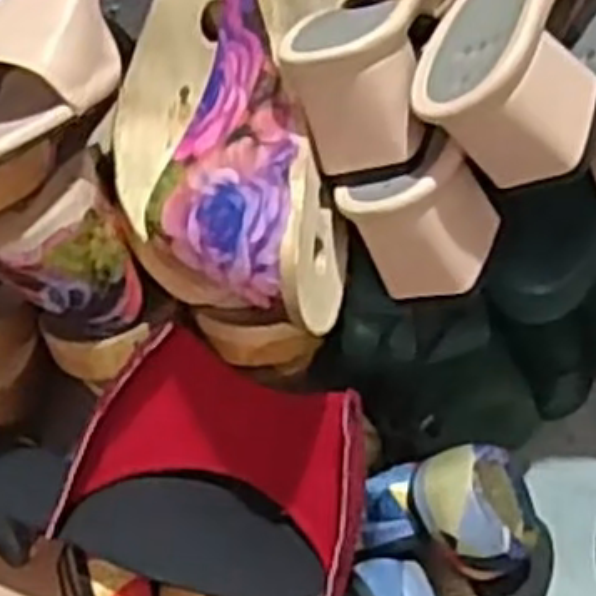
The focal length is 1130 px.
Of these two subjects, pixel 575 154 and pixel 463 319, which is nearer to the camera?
pixel 575 154

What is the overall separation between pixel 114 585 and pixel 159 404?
0.293ft

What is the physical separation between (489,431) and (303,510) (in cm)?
12.6

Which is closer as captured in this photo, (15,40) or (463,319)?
(15,40)

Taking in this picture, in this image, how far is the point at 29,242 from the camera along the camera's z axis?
1.588ft

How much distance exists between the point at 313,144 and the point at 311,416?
0.139m

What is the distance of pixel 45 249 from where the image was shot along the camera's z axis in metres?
0.490

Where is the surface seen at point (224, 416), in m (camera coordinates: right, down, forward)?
(-0.037, 0.059, 0.562)

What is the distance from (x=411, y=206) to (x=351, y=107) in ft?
0.160

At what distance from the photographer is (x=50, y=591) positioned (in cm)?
57.7

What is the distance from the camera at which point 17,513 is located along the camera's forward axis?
57.1 cm

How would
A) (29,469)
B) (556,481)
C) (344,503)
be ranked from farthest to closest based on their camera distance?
(556,481) → (29,469) → (344,503)

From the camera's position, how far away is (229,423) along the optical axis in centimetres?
56.2

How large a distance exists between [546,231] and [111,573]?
0.901 feet

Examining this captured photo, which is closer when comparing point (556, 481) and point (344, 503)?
point (344, 503)

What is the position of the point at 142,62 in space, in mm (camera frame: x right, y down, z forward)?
(-79, -119, 568)

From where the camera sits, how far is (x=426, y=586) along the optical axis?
1.823 ft

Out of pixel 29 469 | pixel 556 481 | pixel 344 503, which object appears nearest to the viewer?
pixel 344 503

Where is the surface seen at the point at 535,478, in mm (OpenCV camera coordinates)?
(133, 101, 648)

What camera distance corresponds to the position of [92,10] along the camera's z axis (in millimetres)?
495

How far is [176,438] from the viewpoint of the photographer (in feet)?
1.845

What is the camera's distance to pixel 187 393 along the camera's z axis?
56.0 cm

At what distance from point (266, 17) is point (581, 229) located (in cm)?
18.8
